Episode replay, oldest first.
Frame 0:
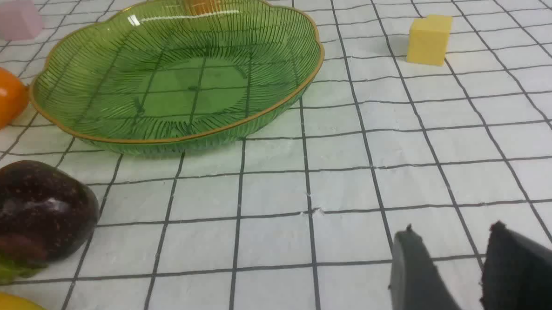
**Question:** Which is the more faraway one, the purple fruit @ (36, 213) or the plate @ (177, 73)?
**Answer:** plate

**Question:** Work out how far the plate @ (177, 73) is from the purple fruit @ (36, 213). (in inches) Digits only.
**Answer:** 8.8

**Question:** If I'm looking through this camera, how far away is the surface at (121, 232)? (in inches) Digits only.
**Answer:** 10.9

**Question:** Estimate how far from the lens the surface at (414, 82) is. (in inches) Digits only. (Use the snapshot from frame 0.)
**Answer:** 15.0

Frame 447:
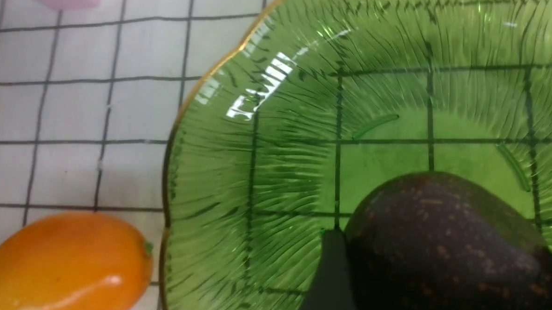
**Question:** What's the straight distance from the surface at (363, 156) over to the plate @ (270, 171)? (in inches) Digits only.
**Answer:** 2.1

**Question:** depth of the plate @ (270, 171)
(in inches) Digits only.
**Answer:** 9.5

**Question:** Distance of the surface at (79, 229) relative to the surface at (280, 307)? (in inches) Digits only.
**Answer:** 4.2

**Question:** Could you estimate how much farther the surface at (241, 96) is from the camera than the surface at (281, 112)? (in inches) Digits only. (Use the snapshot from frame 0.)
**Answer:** 2.2

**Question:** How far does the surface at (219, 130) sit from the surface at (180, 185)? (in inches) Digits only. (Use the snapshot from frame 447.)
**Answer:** 1.4

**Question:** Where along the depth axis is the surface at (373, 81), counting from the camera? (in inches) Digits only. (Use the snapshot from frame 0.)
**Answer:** 15.3

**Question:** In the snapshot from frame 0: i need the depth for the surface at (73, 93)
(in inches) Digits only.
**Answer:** 15.3

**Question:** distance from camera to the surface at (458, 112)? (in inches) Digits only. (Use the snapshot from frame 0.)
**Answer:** 13.5

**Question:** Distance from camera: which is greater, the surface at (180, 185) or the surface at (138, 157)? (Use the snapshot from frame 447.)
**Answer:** surface at (138, 157)

